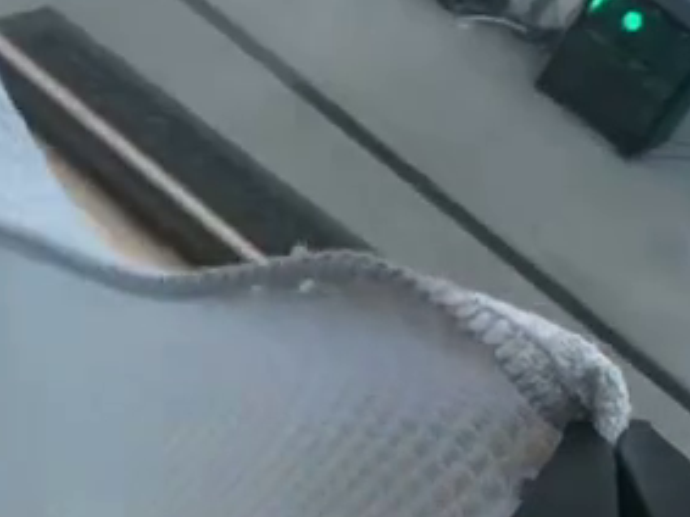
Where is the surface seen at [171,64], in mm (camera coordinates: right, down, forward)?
(-407, -475, 2134)

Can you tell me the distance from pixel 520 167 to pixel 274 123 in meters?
0.744

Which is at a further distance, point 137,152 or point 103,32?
point 103,32

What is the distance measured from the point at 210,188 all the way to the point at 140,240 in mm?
115

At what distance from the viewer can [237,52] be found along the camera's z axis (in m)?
2.274

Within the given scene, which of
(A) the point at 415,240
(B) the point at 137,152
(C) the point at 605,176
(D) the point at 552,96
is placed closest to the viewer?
(B) the point at 137,152

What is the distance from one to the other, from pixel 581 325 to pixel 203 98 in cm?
109.4

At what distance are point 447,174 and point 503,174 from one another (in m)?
0.206

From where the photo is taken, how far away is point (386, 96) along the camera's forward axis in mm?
2360

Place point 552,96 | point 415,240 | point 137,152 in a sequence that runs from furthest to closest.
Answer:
point 552,96 > point 415,240 > point 137,152

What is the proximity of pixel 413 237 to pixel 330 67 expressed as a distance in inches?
25.76

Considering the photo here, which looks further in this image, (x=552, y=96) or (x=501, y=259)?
(x=552, y=96)

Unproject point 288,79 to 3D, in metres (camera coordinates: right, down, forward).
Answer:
(-0.134, -0.479, 2.252)

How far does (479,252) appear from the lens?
2033 mm

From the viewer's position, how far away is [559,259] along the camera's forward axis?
211.2 centimetres

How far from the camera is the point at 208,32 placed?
7.487ft

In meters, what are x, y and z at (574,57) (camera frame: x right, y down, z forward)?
(0.786, -0.692, 2.659)

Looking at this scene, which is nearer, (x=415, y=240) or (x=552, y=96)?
(x=415, y=240)

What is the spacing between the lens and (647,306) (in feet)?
6.917

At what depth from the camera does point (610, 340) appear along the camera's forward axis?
1953mm

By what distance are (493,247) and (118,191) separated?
165.1 cm

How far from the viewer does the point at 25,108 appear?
21.94 inches

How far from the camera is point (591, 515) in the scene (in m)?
0.072
